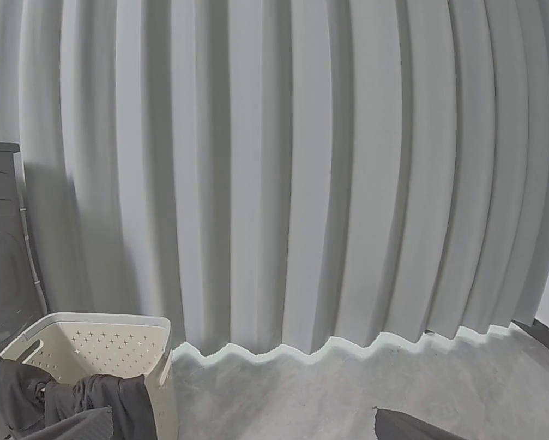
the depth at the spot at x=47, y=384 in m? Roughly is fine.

0.37 metres.

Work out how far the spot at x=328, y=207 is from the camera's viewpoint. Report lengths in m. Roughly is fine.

0.92 metres.

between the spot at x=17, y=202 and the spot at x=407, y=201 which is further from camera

The spot at x=407, y=201.

